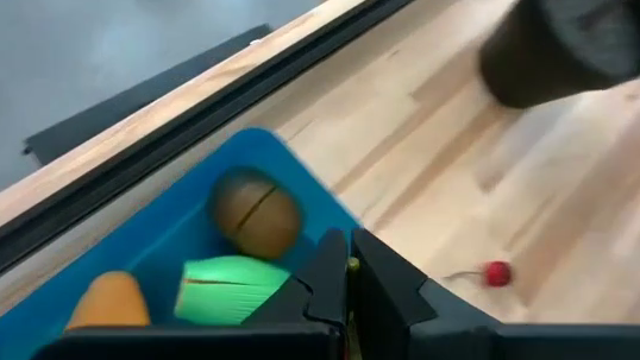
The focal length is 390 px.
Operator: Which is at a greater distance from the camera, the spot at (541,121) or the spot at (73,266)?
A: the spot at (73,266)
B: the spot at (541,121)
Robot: B
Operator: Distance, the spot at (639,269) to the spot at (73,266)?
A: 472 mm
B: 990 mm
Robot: A
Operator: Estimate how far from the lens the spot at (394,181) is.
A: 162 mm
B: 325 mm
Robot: B
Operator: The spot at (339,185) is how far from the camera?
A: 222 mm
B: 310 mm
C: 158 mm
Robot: B
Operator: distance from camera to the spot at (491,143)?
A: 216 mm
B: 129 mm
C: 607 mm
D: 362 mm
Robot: D
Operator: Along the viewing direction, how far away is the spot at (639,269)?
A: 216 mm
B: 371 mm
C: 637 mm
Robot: B
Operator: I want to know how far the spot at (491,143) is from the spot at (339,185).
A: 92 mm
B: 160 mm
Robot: B
